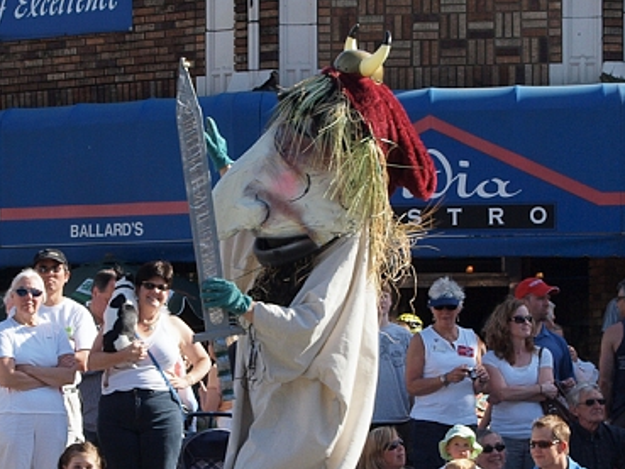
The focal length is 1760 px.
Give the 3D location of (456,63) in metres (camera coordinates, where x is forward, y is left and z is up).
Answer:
(15.68, -1.27, 1.51)

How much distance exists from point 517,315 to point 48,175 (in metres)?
6.50

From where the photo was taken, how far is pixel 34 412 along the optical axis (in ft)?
32.2

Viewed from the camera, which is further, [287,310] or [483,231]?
[483,231]

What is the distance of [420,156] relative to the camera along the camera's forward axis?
7513 mm

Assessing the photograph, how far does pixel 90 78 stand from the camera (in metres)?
16.6

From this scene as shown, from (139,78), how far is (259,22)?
4.40 ft

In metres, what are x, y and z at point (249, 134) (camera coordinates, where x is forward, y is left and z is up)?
(15.05, 0.53, 0.85)

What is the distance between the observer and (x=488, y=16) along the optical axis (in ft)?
51.4

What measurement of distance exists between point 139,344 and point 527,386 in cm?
235

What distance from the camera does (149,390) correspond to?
9.65 metres

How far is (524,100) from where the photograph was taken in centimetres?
1477

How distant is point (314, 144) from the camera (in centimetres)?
704

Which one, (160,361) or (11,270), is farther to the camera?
(11,270)

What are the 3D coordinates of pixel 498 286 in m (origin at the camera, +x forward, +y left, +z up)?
(16.13, -1.70, -0.48)

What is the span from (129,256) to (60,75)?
7.32ft

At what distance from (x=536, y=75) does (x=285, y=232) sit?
887cm

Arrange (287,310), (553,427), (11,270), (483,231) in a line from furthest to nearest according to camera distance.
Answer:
(11,270), (483,231), (553,427), (287,310)

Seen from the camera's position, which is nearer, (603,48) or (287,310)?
(287,310)

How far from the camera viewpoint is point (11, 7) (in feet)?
55.6

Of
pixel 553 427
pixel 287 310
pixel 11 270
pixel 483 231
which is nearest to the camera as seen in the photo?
pixel 287 310

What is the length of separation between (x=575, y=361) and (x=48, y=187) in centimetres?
606

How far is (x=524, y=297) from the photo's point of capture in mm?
11132
